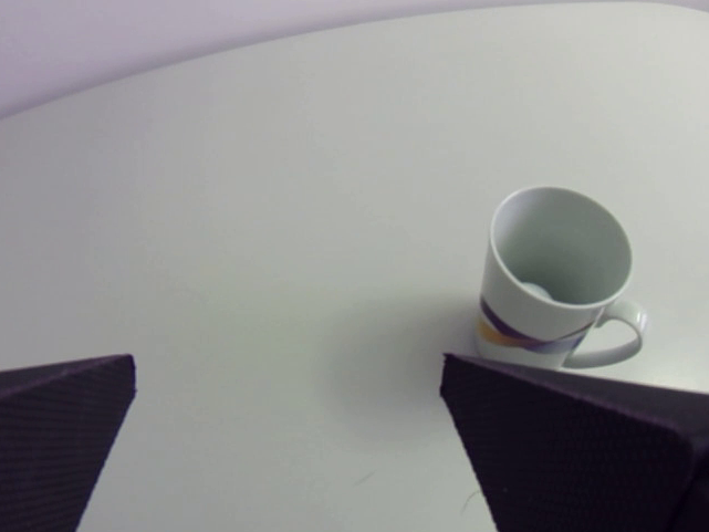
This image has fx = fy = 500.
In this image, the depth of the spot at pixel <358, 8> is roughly 584 mm.
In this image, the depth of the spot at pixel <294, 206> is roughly 404 mm.
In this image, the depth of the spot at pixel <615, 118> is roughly 460 mm.
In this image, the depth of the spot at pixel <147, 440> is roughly 286 mm.
